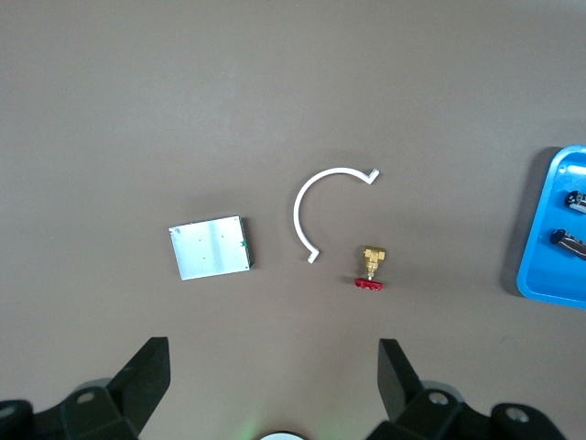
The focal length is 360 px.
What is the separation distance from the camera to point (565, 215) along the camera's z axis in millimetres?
604

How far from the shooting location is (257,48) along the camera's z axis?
60.1 cm

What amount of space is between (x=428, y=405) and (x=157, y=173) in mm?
641

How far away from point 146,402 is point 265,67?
582mm

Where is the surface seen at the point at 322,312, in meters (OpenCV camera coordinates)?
(0.051, 0.167, 0.671)

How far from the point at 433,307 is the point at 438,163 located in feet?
0.86

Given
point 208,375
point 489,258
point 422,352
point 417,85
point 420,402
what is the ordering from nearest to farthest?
1. point 420,402
2. point 417,85
3. point 489,258
4. point 422,352
5. point 208,375

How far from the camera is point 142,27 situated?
61.0 cm

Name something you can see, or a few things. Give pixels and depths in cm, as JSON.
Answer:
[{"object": "brass valve", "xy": [371, 268], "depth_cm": 62.0}]

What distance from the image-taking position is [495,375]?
2.182 feet

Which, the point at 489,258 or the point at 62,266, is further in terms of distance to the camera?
the point at 62,266

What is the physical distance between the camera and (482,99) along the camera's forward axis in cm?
58.6

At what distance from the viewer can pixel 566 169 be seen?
1.939ft

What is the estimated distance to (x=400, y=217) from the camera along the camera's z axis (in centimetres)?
63.0

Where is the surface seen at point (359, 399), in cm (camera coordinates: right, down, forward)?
(12.5, 34.6, 69.7)

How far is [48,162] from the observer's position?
665mm

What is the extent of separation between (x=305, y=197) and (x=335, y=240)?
9.5cm

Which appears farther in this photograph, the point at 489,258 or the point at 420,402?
the point at 489,258
